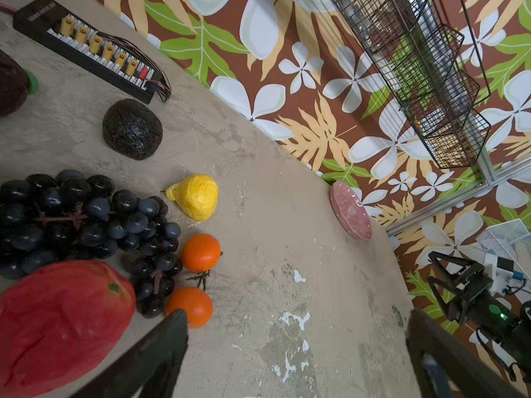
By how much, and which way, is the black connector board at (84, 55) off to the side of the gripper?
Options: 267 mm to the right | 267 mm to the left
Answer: 267 mm to the left
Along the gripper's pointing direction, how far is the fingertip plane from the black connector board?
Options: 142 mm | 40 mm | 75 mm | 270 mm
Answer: 270 mm
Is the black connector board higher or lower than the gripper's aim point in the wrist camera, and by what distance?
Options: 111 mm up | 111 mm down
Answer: 111 mm up
